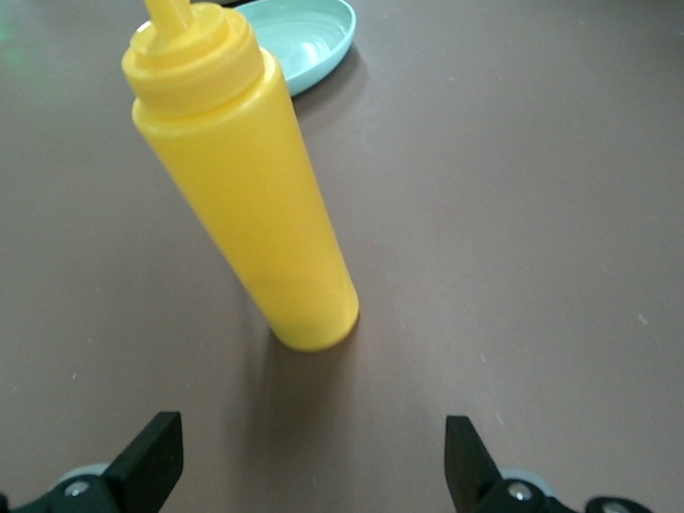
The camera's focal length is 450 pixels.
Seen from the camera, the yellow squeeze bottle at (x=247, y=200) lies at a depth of 14.3 centimeters.
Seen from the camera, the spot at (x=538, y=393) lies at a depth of 18.7 centimeters.
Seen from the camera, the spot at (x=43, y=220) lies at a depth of 35.0 centimeters.
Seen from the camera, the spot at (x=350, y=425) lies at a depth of 19.6 centimeters.
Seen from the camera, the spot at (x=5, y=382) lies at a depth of 25.4 centimeters.
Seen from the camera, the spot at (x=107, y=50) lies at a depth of 55.9 centimeters.
